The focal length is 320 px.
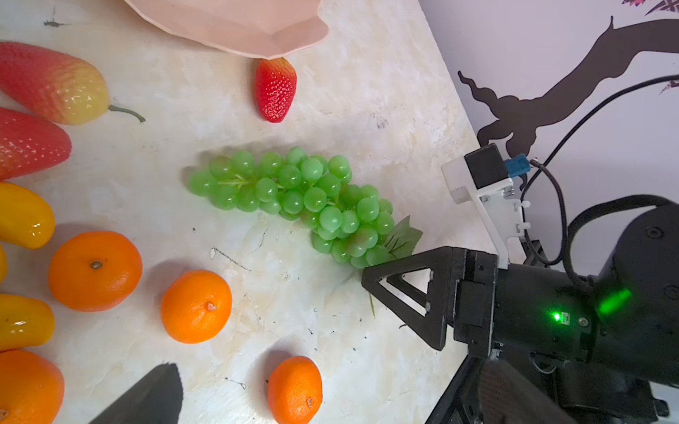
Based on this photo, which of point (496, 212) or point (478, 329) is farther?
point (496, 212)

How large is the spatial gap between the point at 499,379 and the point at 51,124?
245mm

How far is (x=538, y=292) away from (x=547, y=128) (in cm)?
48.6

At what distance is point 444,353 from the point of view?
38.3 centimetres

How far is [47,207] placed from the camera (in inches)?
6.48

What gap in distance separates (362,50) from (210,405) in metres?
0.41

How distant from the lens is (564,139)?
585mm

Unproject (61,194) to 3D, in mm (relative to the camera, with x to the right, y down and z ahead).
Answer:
(-167, -10, 183)

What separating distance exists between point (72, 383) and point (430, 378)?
0.32 meters

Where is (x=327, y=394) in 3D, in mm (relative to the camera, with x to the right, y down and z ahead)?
(-11, 142, 269)

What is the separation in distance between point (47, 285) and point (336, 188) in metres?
0.20

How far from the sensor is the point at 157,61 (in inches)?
9.52

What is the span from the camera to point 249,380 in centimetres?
23.0

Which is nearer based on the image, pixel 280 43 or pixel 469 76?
pixel 280 43

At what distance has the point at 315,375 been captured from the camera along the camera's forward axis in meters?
0.24

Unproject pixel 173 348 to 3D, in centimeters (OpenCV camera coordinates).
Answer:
(-10.8, 8.2, 20.4)

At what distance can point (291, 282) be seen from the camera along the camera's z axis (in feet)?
0.89

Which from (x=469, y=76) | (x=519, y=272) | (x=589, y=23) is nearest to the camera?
(x=519, y=272)

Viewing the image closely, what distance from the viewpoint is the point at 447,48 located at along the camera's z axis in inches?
26.13

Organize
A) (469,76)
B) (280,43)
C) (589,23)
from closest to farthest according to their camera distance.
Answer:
(280,43)
(589,23)
(469,76)

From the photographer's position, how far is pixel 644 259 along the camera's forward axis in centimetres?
15.6

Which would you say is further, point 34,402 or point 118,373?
point 118,373

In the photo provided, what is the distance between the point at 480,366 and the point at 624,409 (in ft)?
0.44
